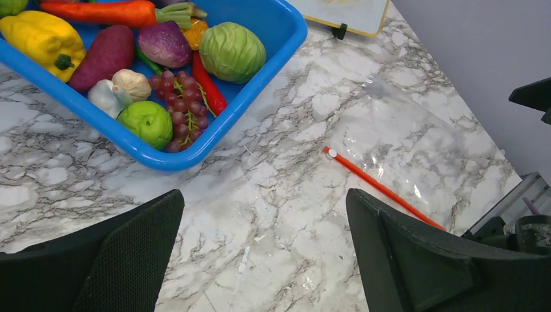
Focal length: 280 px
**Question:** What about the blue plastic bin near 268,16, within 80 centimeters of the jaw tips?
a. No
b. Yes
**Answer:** b

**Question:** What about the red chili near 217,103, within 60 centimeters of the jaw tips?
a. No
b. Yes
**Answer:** b

